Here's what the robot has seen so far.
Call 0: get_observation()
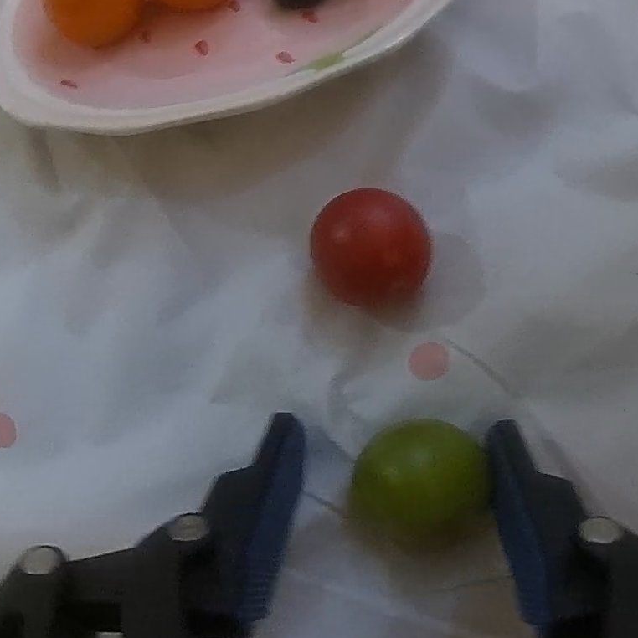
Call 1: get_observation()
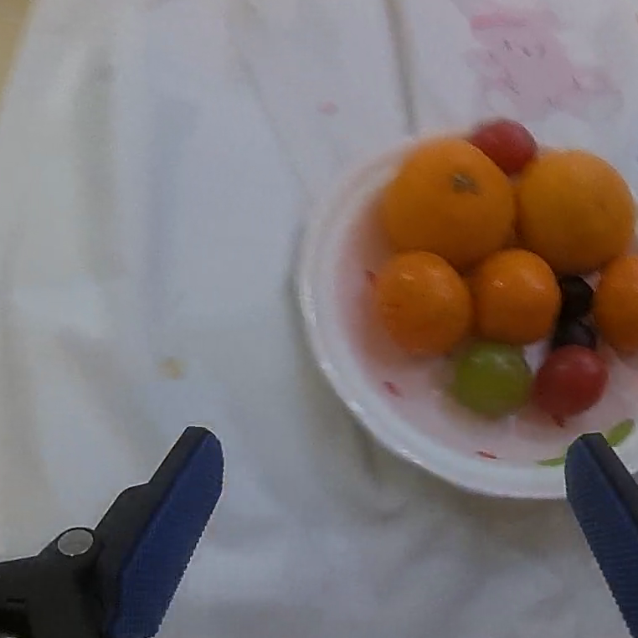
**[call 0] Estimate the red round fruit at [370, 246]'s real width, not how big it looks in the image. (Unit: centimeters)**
about 3.0 centimetres

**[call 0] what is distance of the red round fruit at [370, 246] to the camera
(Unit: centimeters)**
about 12.3 centimetres

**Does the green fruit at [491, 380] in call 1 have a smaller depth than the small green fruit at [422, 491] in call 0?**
nope

